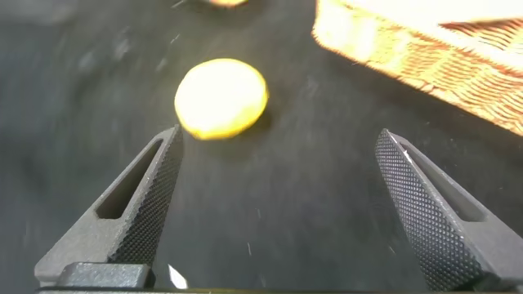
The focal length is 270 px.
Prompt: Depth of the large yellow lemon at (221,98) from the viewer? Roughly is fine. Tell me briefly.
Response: I'd estimate 22 centimetres.

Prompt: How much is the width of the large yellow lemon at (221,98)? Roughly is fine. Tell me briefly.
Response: Close to 8 centimetres.

